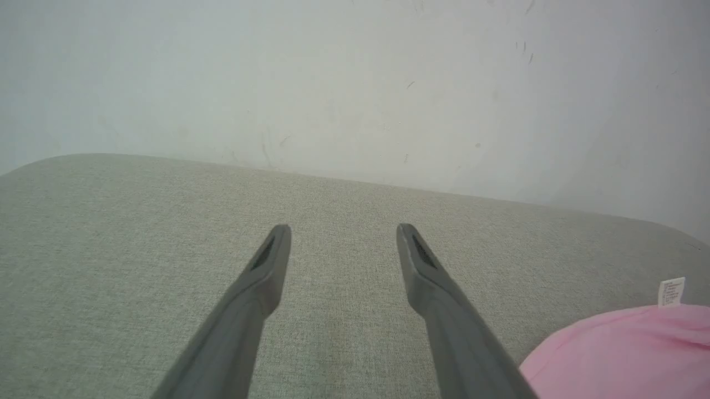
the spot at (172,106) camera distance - 47 cm
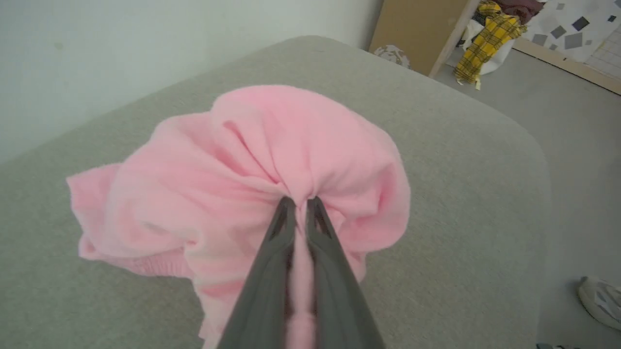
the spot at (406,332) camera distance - 17 cm
